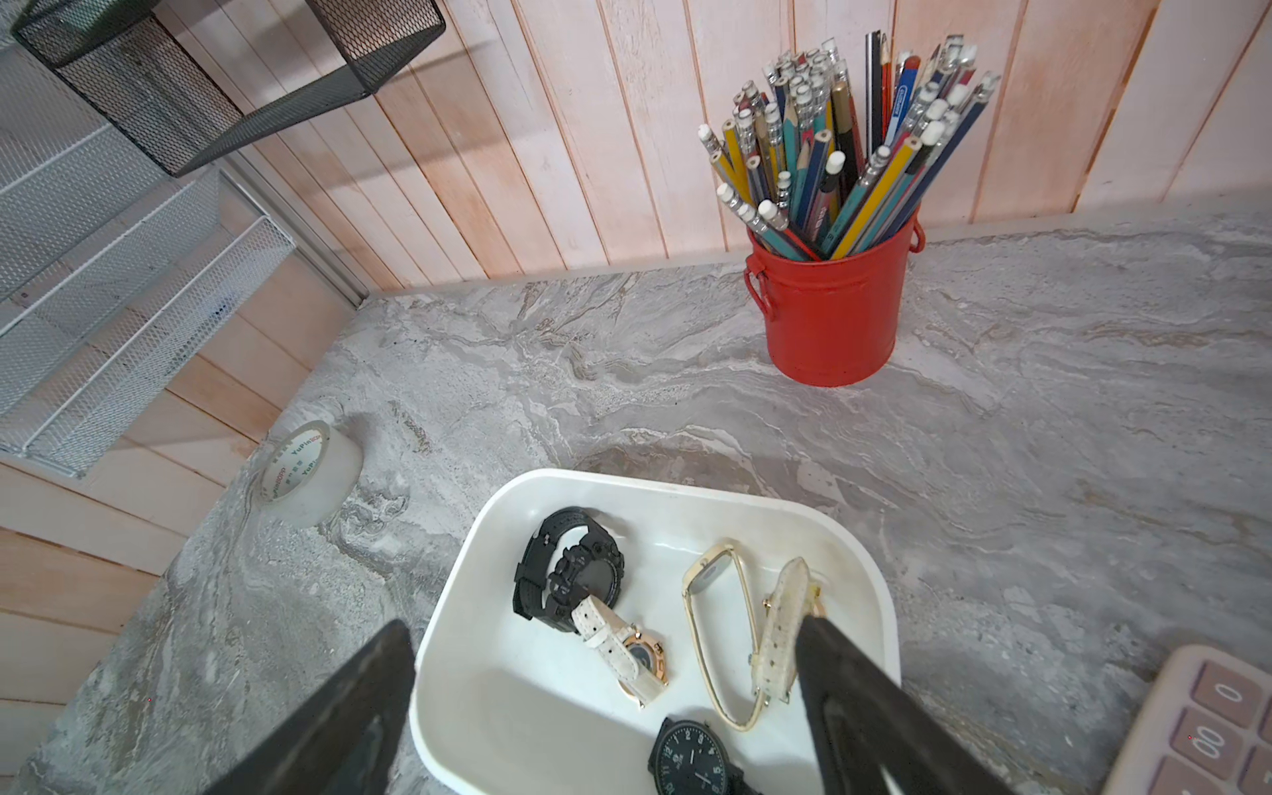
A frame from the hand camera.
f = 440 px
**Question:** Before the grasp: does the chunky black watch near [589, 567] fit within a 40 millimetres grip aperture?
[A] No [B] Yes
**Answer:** A

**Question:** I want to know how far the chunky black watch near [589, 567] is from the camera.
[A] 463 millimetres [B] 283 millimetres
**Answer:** B

